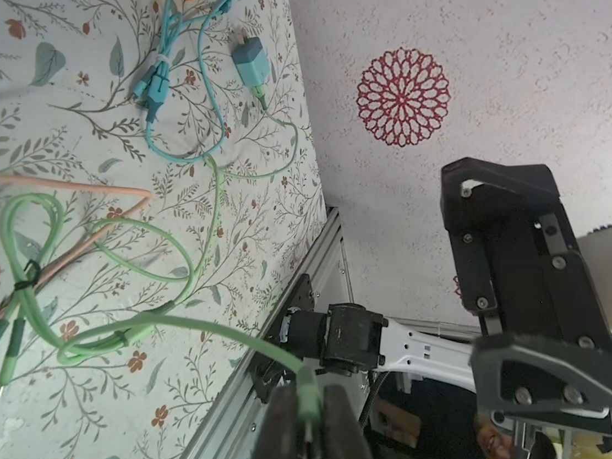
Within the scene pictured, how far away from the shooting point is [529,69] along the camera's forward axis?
1.819 feet

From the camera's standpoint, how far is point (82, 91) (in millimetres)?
278

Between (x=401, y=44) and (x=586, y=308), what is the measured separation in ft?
1.824

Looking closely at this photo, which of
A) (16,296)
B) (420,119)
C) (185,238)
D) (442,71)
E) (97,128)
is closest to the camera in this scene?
(16,296)

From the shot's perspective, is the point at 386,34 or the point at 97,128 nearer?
the point at 97,128

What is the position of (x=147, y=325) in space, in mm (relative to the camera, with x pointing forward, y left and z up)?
(327, 134, -75)

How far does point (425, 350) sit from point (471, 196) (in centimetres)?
37.9

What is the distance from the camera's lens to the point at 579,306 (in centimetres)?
17.1

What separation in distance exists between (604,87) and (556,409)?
1.900ft

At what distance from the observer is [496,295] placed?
7.59 inches

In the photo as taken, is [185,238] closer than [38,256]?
No

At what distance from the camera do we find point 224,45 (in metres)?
0.425

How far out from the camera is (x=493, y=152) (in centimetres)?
63.7

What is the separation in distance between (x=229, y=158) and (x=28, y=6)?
22.7 cm

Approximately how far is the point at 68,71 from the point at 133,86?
0.184 feet

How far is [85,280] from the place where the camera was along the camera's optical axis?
0.288m

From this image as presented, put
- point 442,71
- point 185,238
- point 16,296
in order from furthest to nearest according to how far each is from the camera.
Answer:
point 442,71, point 185,238, point 16,296

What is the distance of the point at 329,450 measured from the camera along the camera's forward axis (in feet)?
0.240

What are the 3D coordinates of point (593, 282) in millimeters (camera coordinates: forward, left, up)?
(172, -136, -23)

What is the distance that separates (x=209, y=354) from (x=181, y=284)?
0.286 ft

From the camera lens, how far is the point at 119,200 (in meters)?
0.312

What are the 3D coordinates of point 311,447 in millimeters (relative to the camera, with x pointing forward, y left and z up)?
(80, -1, -42)

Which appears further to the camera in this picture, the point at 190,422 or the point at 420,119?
the point at 420,119
